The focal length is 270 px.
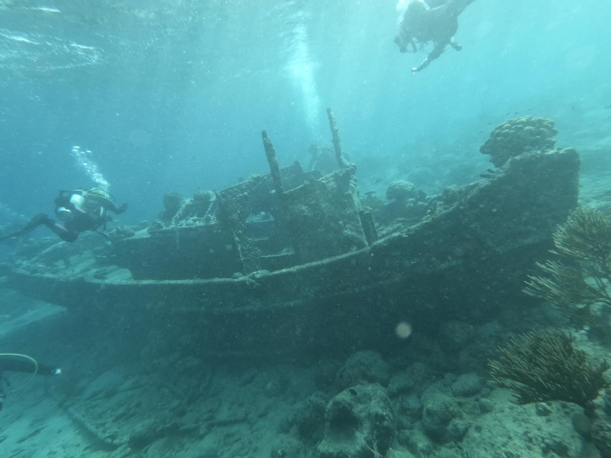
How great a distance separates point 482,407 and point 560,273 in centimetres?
240

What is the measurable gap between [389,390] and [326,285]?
2418mm

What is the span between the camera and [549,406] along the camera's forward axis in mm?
3379

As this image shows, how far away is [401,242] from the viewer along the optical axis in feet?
19.4

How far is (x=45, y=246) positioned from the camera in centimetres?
1951

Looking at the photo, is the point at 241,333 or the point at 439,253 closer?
the point at 439,253

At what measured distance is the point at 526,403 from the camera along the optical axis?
337 cm

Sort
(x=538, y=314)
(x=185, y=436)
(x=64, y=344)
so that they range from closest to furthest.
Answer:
(x=538, y=314) < (x=185, y=436) < (x=64, y=344)

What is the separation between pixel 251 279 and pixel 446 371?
4.67 meters

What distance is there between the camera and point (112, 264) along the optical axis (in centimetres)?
1535

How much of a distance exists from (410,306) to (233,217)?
578 cm

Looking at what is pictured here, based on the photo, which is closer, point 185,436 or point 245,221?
point 185,436

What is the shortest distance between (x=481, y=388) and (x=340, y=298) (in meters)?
2.98

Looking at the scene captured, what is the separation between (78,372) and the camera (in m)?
10.8

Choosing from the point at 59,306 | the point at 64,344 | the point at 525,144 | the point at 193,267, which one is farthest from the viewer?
the point at 59,306

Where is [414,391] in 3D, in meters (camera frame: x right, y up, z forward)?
(2.11, -3.17, 5.37)

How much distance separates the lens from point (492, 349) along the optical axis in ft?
16.8

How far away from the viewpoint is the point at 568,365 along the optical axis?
10.3ft

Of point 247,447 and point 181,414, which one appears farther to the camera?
point 181,414

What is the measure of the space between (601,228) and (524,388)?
2693 millimetres

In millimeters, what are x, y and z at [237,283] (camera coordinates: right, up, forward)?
(-1793, -1426, 7053)

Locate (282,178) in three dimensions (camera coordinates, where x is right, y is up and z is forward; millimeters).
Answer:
(-1109, 2375, 12952)

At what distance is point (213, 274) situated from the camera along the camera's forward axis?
10445mm
